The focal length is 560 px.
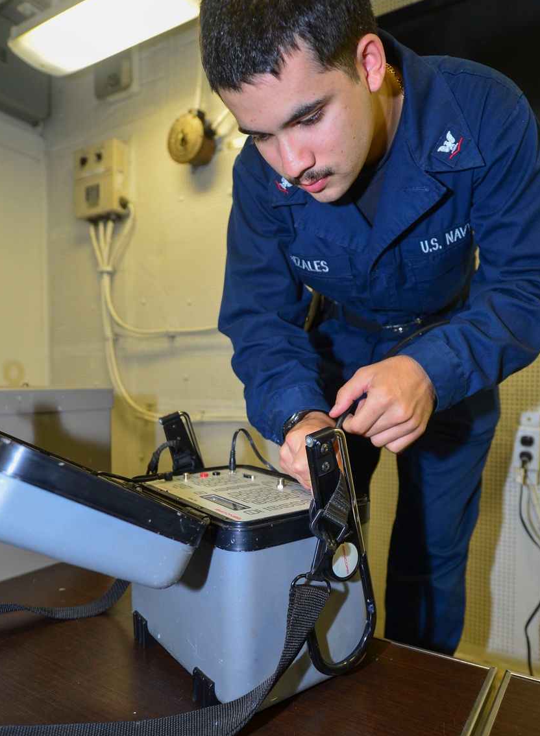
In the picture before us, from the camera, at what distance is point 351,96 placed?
2.23 feet

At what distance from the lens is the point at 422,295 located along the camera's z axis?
3.01 ft

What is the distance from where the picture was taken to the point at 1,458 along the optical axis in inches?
18.1

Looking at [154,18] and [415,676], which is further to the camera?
[154,18]

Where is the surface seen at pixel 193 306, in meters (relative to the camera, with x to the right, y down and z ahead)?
(-0.27, -0.22, 1.99)

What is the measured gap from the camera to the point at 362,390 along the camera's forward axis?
631 mm

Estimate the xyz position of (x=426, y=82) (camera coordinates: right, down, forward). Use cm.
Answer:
(24, -43, 82)

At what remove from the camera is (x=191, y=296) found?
2.00 metres

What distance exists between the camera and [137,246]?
85.1 inches

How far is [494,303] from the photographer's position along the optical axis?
71 centimetres

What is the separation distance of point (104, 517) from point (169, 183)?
70.2 inches

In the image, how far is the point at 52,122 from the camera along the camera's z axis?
2.42m

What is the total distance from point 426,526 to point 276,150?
70cm

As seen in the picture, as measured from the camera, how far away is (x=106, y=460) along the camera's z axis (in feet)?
3.75

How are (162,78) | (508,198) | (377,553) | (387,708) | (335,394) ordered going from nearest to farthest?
1. (387,708)
2. (508,198)
3. (335,394)
4. (377,553)
5. (162,78)

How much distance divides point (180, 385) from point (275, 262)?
1.17 metres

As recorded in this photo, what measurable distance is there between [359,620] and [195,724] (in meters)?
0.21

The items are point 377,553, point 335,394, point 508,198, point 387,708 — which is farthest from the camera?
point 377,553

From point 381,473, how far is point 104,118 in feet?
5.88

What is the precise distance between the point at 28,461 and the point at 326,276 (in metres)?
0.59

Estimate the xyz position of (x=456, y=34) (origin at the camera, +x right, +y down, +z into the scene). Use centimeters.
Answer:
(48, -85, 138)

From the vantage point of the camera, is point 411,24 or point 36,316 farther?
point 36,316

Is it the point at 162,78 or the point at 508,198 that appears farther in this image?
the point at 162,78
